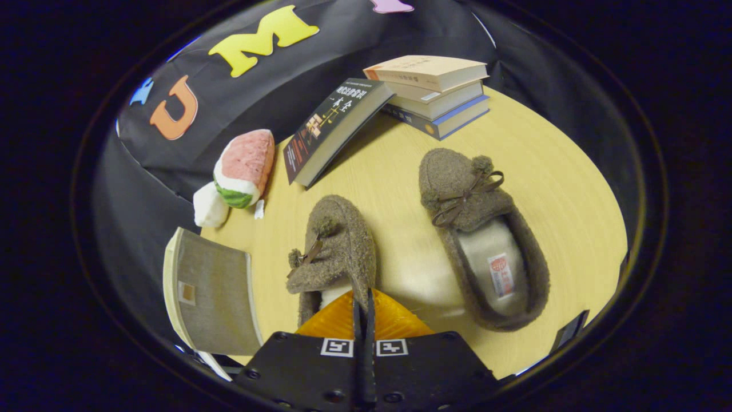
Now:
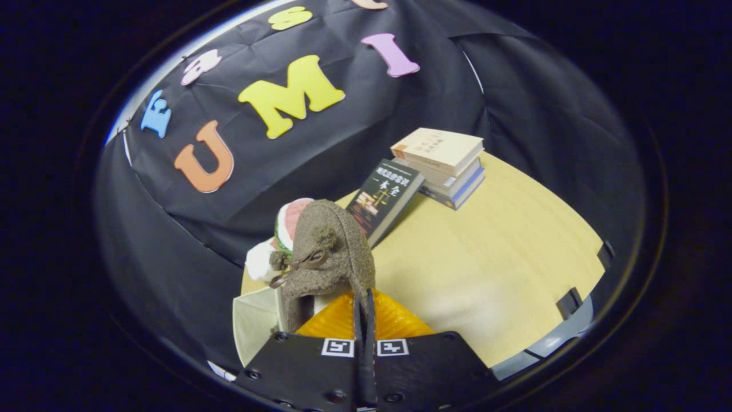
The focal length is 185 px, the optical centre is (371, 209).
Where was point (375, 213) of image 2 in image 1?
[317, 135]
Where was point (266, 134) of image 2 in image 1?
[230, 74]
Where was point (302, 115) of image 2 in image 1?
[268, 52]
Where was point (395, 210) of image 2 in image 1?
[343, 129]
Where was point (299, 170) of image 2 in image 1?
[261, 103]
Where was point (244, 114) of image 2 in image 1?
[212, 62]
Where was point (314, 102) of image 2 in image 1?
[283, 39]
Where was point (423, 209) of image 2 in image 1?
[392, 135]
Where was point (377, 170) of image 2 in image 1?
[337, 90]
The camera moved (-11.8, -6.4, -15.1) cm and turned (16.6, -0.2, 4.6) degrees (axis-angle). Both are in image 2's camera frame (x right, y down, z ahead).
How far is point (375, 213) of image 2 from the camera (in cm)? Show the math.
Match in image 1: (317, 135)
Lens distortion: too large to triangulate
Depth ~ 49.3 cm
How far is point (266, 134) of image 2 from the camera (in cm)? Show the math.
Match in image 1: (230, 74)
Lens distortion: too large to triangulate
Depth ~ 58.0 cm
